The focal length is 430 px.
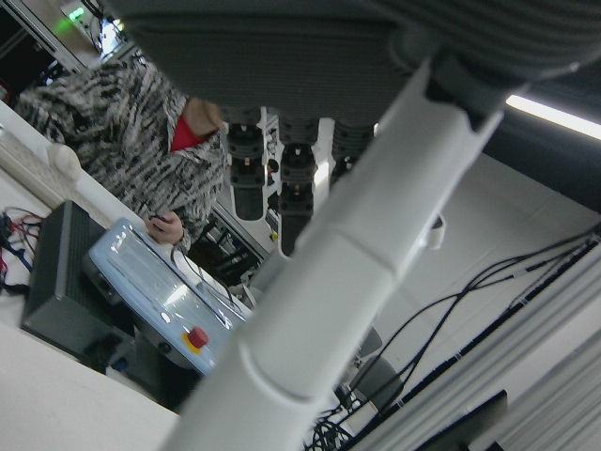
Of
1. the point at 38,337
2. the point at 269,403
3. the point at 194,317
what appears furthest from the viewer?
the point at 194,317

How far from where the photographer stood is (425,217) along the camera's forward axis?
7.3 cm

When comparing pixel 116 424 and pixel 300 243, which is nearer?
pixel 300 243

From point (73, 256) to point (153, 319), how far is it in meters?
0.138

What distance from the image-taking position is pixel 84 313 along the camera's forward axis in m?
0.512

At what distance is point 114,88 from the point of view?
116.2cm

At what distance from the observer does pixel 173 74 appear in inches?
3.32

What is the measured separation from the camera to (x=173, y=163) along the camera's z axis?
126.7 cm

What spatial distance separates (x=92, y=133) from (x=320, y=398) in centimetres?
124.0

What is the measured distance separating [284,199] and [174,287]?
562 millimetres

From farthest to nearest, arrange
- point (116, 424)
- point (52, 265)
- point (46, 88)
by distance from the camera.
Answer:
point (46, 88) → point (52, 265) → point (116, 424)

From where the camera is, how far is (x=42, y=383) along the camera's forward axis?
0.349 metres

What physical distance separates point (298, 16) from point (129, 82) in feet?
4.065

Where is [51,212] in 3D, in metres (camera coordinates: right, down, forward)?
(-0.391, -0.017, 0.675)

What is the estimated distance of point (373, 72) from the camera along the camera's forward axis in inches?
3.24

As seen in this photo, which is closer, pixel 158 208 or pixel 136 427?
pixel 136 427

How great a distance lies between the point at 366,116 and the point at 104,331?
0.528 metres

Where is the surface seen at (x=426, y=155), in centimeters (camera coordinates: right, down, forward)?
(2.1, -1.1, 7.2)

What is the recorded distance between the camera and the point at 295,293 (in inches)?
2.82

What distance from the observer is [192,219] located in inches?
53.34

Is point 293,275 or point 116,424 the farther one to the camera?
point 116,424

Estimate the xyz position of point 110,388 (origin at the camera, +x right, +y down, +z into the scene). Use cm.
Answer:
(-18.3, 15.8, 41.5)

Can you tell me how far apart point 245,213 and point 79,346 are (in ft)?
1.421
